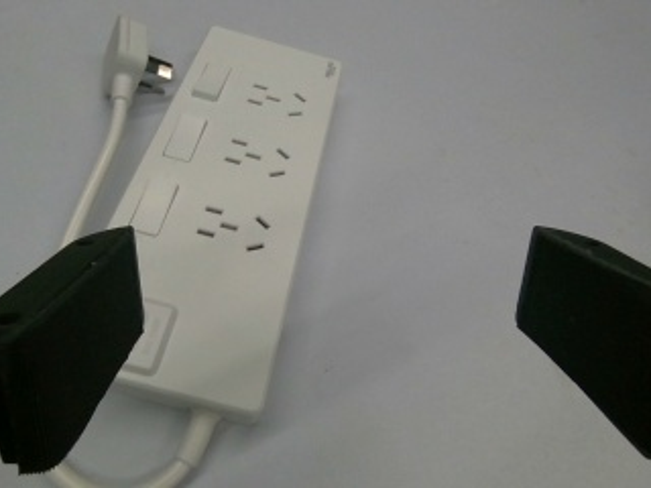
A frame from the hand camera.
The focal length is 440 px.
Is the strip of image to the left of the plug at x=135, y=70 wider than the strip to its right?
no
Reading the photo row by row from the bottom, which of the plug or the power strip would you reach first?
the power strip
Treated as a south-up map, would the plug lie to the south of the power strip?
yes
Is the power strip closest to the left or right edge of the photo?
left
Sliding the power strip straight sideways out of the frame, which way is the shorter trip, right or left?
left
